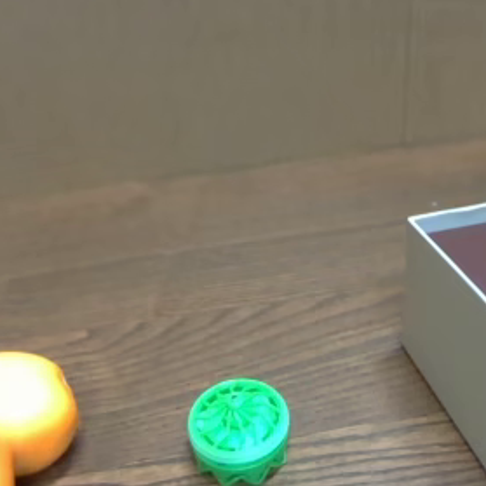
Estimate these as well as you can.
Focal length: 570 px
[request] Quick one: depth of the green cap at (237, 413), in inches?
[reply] Roughly 11.2 in.
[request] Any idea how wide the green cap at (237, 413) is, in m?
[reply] Roughly 0.049 m.
